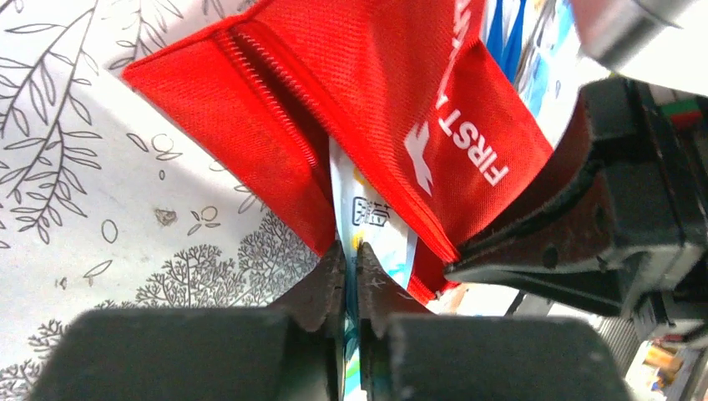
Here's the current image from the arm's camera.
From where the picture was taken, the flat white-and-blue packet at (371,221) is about 132 mm away.
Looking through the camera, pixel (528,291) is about 174 mm away.
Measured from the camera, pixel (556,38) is 240 mm away.
